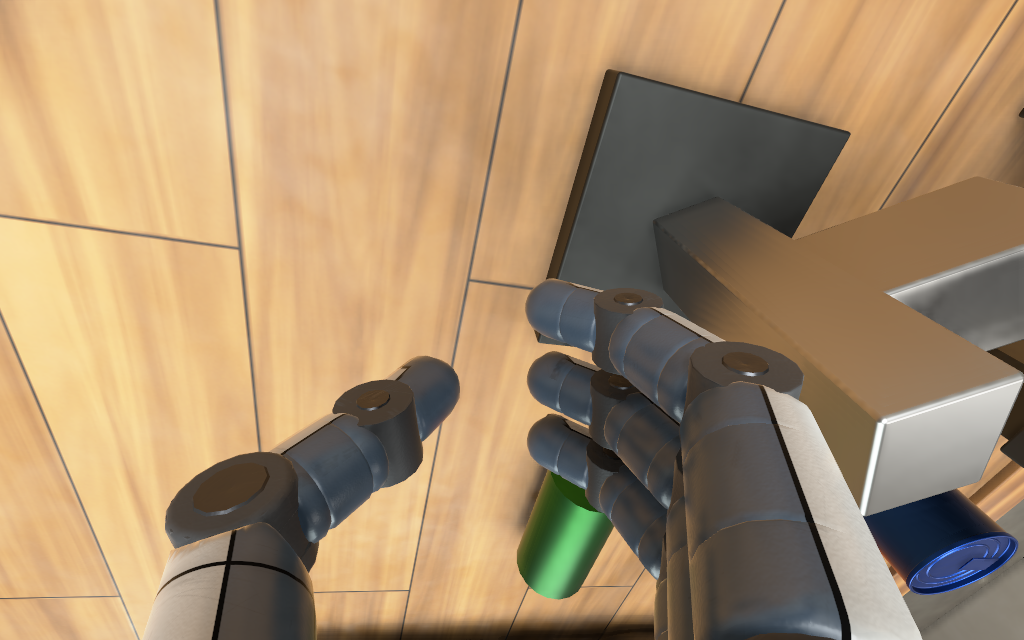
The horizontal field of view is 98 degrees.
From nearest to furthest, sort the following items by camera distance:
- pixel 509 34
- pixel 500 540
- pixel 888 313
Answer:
1. pixel 888 313
2. pixel 509 34
3. pixel 500 540

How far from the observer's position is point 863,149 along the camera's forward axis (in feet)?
0.885

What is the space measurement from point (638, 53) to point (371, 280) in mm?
193

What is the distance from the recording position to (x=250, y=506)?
0.079 meters

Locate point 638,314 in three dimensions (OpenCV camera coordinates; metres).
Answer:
(0.028, -0.001, 0.097)

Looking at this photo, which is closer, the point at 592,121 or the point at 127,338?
the point at 592,121

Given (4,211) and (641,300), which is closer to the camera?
(641,300)

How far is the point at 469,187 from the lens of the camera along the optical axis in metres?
0.251

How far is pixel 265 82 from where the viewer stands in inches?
8.36

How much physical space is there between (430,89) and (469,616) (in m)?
0.542

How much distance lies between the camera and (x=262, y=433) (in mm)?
328

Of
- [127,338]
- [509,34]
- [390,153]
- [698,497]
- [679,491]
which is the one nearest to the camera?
[698,497]

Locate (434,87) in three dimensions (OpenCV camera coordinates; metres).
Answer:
(-0.039, -0.116, 0.223)

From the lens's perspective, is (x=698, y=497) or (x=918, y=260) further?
(x=918, y=260)

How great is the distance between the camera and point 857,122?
0.260 meters

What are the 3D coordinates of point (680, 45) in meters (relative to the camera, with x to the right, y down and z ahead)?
(0.086, -0.140, 0.227)

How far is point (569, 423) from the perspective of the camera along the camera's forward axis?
0.454 feet

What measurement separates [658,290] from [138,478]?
40.2 cm

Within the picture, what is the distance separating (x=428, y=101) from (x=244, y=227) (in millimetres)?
124

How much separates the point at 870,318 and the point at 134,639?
2.191 ft

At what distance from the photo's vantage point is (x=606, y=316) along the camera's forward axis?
101 millimetres

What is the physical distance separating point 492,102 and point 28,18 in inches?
7.88

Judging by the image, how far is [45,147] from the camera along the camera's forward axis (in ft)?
0.705
